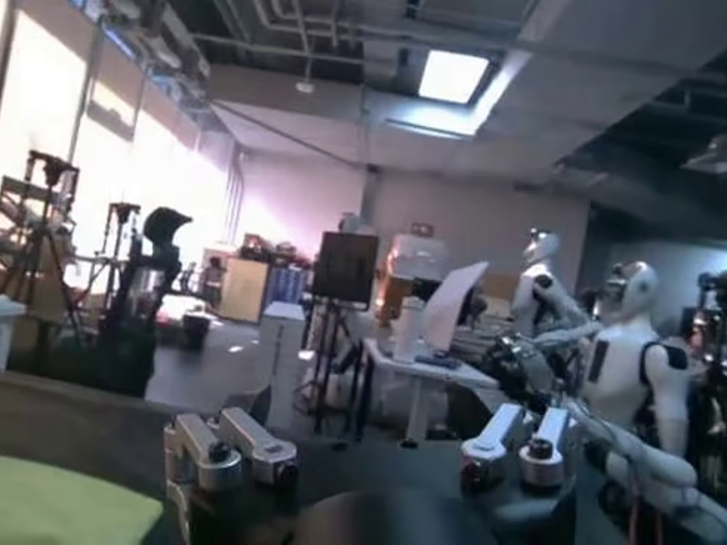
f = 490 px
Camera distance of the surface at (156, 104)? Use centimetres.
714 centimetres
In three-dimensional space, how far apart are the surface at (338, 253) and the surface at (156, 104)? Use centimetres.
610 centimetres
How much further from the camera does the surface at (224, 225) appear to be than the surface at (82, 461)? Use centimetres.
751 centimetres
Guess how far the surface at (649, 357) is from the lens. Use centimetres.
169 centimetres
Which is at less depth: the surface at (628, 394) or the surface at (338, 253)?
the surface at (628, 394)
